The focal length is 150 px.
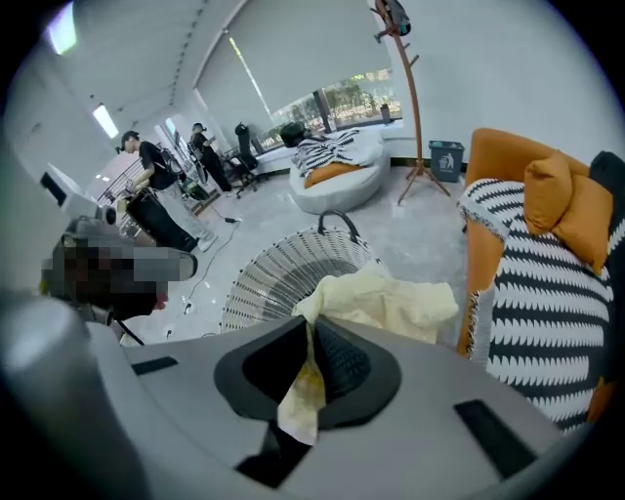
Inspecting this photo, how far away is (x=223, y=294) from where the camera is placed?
36.47 inches

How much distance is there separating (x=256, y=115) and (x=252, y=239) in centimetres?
204.4

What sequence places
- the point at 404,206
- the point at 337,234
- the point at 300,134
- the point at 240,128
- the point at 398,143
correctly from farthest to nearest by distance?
1. the point at 240,128
2. the point at 300,134
3. the point at 398,143
4. the point at 404,206
5. the point at 337,234

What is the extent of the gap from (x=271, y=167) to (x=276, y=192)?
0.80m

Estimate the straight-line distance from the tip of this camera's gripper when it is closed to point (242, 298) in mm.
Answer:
369

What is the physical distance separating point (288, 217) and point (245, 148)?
173.4 cm

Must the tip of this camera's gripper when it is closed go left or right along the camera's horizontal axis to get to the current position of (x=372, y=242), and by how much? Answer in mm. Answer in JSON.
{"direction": "right", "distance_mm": 331}

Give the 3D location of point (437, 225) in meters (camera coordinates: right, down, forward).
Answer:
(0.705, -0.116, 0.691)

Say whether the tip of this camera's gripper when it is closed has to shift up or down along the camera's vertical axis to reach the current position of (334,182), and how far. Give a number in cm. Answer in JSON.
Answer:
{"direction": "up", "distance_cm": 49.2}

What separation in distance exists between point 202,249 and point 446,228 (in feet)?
7.30

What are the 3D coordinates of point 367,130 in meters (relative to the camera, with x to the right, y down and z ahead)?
(0.420, -0.909, 0.950)

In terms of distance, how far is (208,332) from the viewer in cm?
73.9

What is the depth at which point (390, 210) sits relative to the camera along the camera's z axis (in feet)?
2.93

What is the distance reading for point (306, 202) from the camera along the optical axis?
1122mm

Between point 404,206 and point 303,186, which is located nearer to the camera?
point 404,206

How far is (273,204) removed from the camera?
5.127ft

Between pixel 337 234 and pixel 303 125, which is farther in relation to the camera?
pixel 303 125

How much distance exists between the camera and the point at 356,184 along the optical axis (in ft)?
2.89

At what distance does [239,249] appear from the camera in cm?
122.3

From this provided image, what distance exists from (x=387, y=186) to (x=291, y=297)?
109.9 centimetres

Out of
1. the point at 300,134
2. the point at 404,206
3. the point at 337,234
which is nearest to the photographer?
the point at 337,234

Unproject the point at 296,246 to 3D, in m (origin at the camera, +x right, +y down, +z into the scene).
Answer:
(-0.054, 0.003, 0.438)

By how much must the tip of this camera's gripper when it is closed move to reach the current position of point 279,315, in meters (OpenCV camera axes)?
(-0.117, 0.199, 0.384)

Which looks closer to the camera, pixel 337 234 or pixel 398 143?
pixel 337 234

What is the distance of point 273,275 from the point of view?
481mm

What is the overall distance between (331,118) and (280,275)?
6.063ft

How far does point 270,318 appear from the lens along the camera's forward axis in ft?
1.47
